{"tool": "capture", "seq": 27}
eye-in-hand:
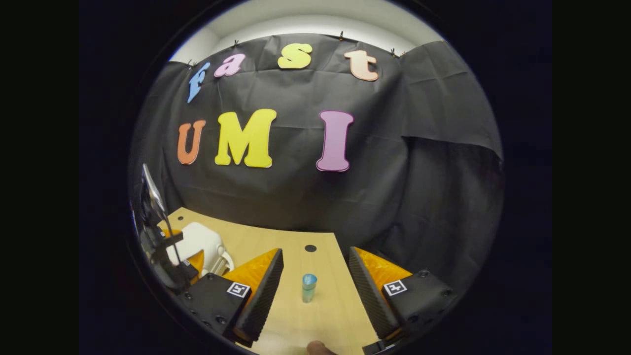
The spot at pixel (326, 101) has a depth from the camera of 70.4 centimetres.
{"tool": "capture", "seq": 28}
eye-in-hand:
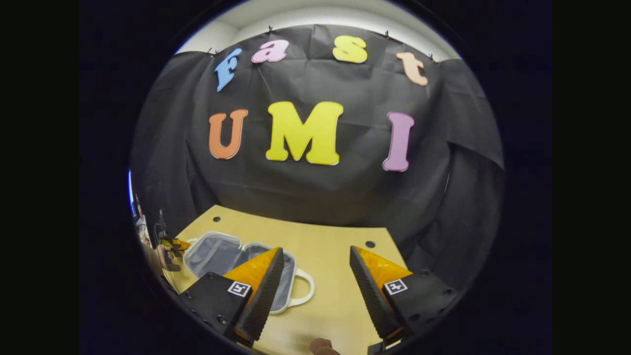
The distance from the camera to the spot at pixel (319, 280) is 50.8 centimetres.
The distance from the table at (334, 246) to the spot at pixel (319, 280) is 23.1 centimetres.
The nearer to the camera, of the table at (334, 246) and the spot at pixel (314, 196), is the table at (334, 246).
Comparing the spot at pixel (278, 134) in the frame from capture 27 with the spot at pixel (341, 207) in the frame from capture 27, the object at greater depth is the spot at pixel (341, 207) in the frame from capture 27.
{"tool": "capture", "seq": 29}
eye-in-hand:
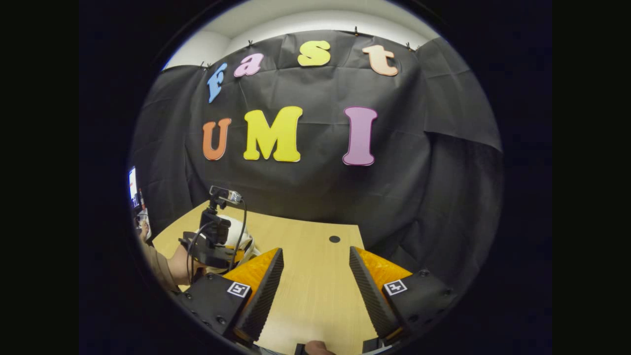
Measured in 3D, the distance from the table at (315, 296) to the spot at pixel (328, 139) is 79.2 centimetres.
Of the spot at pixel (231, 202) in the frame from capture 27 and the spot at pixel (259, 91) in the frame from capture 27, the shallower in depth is the spot at pixel (259, 91) in the frame from capture 27.
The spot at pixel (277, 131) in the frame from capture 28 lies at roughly 74.3 centimetres from the camera.
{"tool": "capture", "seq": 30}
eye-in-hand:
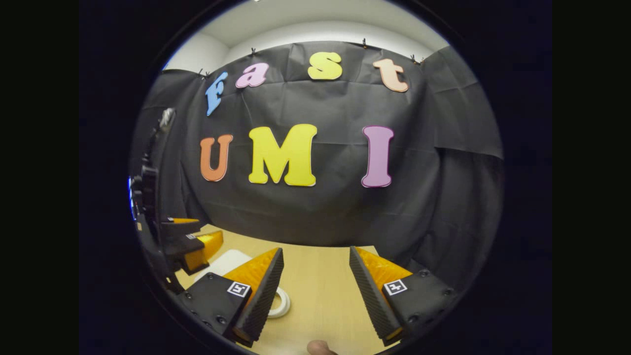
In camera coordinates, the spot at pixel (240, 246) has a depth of 80.1 centimetres.
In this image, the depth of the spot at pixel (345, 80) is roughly 64.7 centimetres.
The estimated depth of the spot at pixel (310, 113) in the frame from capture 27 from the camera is 72.1 centimetres.
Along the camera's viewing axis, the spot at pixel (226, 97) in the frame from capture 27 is 66.3 centimetres out.
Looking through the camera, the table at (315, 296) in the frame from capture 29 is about 46.1 centimetres away.
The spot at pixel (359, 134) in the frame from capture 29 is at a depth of 75.2 centimetres.
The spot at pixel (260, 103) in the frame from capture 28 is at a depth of 71.6 centimetres.
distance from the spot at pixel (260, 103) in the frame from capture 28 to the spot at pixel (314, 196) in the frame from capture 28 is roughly 64.8 centimetres
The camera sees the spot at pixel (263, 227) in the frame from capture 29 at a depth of 88.0 centimetres.
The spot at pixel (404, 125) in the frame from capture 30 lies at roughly 67.7 centimetres from the camera.
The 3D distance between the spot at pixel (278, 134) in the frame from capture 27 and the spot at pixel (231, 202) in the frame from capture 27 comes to 50.3 centimetres.
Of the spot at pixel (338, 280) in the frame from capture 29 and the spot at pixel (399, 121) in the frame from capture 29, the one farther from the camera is the spot at pixel (399, 121) in the frame from capture 29.
